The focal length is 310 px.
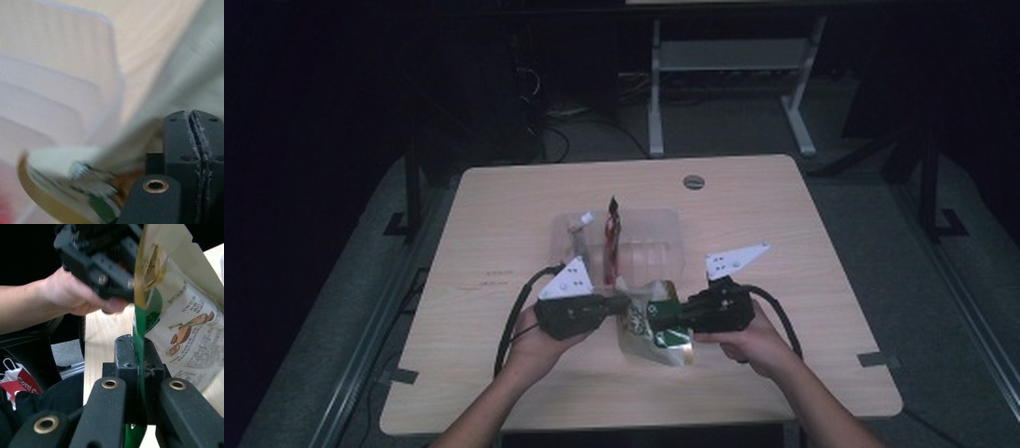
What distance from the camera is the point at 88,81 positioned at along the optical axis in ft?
0.861

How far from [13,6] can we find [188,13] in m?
0.225

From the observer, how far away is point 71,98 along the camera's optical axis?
0.280 metres

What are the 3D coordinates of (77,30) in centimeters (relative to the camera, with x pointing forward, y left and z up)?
(24.2, 2.5, 6.2)

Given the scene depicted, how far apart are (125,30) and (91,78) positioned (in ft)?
0.467

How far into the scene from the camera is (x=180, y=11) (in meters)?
0.398

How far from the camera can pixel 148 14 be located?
1.307 feet

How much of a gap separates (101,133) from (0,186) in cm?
7.7

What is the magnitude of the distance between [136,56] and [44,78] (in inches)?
4.23

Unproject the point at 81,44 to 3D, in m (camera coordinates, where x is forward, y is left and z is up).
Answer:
(0.247, 0.022, 0.052)

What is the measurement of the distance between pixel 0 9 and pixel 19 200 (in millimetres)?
160

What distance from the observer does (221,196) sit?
0.072 meters

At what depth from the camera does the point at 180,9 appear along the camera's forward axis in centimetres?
40.2

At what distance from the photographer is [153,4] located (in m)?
0.414

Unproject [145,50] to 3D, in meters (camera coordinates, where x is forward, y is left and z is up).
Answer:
(0.346, -0.038, 0.069)

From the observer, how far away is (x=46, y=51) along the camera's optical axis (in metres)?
0.269

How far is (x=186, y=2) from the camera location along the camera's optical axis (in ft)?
1.361

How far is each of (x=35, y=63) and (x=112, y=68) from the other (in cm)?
7.7
